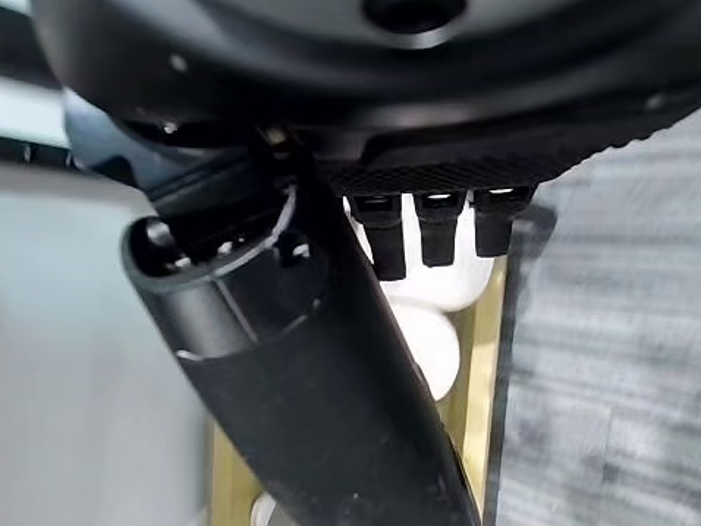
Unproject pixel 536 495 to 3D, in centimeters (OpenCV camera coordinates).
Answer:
(28.0, 35.3, 62.2)

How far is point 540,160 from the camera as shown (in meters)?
0.068

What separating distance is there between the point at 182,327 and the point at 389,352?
0.030 metres

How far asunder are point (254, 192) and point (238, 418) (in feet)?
0.109

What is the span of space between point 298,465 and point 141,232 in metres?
0.042

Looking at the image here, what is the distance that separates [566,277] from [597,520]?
34.6cm

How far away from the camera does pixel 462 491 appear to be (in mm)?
80

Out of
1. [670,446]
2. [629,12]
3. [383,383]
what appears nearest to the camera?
[629,12]

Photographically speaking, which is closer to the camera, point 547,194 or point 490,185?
point 490,185

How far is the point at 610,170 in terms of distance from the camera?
0.562 m

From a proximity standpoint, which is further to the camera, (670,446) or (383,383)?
(670,446)

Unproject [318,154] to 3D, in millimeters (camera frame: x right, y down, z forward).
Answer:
(-4, -15, 64)

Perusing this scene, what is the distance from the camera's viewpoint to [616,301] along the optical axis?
1.823ft

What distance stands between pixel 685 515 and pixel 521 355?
0.920 feet

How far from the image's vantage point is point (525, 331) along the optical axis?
631 mm

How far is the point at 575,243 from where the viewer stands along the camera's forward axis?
23.17 inches

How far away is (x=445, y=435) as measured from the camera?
3.13 inches

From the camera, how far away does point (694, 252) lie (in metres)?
0.499

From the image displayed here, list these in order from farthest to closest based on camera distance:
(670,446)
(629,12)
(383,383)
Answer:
(670,446), (383,383), (629,12)

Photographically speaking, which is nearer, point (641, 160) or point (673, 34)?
point (673, 34)

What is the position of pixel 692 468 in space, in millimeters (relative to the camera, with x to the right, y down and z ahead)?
(428, 256, 501)

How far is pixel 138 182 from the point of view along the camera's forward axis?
0.064 m
